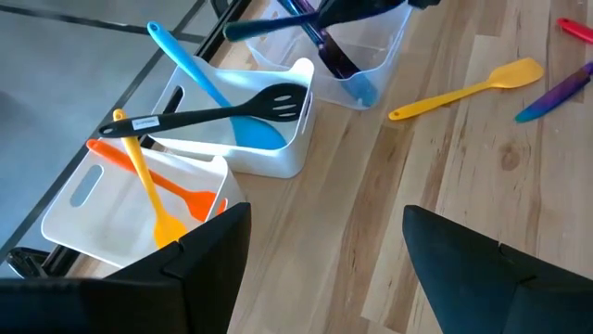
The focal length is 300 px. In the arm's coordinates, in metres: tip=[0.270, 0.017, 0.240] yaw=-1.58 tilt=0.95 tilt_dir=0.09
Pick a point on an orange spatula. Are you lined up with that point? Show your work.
Orange spatula: pixel (198, 199)
Where the gripper would land if it went straight down: (340, 317)
Error right in the picture ≈ -0.160 m
Error up in the picture ≈ 0.128 m
Picture right, in the arm's axes = (cos(yaw), sin(yaw)) = (cos(-1.58), sin(-1.58)) = (-0.009, -1.000)
Picture up, in the arm's axes = (-sin(yaw), cos(yaw)) = (1.000, -0.009)
Move = error right × picture right + error up × picture up = -0.160 × (-0.009, -1.000) + 0.128 × (1.000, -0.009) = (0.129, 0.159) m
Target = tip + move = (0.270, 0.017) + (0.129, 0.159) = (0.399, 0.176) m
Distance to move = √(0.129² + 0.159²) = 0.205 m
Lined up (within 0.02 m)? 0.205 ≥ 0.02, so no
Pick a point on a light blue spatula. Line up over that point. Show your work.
Light blue spatula: pixel (256, 134)
Where the gripper would land if it went straight down: (340, 317)
Error right in the picture ≈ -0.090 m
Error up in the picture ≈ 0.207 m
Picture right, in the arm's axes = (cos(yaw), sin(yaw)) = (cos(-1.58), sin(-1.58)) = (-0.009, -1.000)
Picture up, in the arm's axes = (-sin(yaw), cos(yaw)) = (1.000, -0.009)
Move = error right × picture right + error up × picture up = -0.090 × (-0.009, -1.000) + 0.207 × (1.000, -0.009) = (0.208, 0.088) m
Target = tip + move = (0.270, 0.017) + (0.208, 0.088) = (0.478, 0.105) m
Distance to move = √(0.208² + 0.088²) = 0.226 m
Lined up before moving (within 0.02 m)? 0.226 ≥ 0.02, so no
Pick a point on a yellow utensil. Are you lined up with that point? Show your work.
Yellow utensil: pixel (522, 72)
Where the gripper would land if it went straight down: (340, 317)
Error right in the picture ≈ 0.262 m
Error up in the picture ≈ 0.280 m
Picture right, in the arm's axes = (cos(yaw), sin(yaw)) = (cos(-1.58), sin(-1.58)) = (-0.009, -1.000)
Picture up, in the arm's axes = (-sin(yaw), cos(yaw)) = (1.000, -0.009)
Move = error right × picture right + error up × picture up = 0.262 × (-0.009, -1.000) + 0.280 × (1.000, -0.009) = (0.278, -0.265) m
Target = tip + move = (0.270, 0.017) + (0.278, -0.265) = (0.548, -0.248) m
Distance to move = √(0.278² + (-0.265)²) = 0.384 m
Lined up (within 0.02 m)? 0.384 ≥ 0.02, so no
